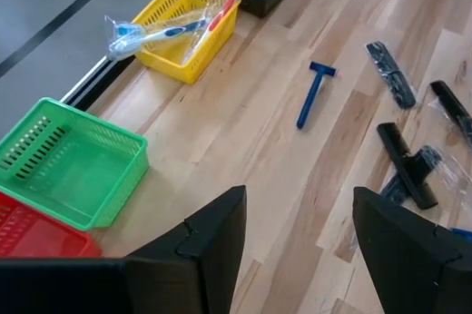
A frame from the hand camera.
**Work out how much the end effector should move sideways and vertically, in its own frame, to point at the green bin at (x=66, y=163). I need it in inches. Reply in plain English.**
It's 10.9in left and 3.4in down.

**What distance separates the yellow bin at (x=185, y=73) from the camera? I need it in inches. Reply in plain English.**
About 15.6in from the camera.

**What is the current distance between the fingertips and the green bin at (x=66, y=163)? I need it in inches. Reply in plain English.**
Around 15.0in, I'd say.

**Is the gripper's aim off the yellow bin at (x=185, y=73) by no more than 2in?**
No

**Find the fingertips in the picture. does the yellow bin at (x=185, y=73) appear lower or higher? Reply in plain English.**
In the picture, the yellow bin at (x=185, y=73) appears higher than the fingertips.

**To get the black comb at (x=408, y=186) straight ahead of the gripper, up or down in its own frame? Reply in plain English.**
Go down.

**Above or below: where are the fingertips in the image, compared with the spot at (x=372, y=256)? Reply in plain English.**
In the image, the fingertips are above the spot at (x=372, y=256).

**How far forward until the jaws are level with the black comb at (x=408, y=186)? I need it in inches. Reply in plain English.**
Roughly 9.3in.

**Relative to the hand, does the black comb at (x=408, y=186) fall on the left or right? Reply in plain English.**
Right for the black comb at (x=408, y=186).

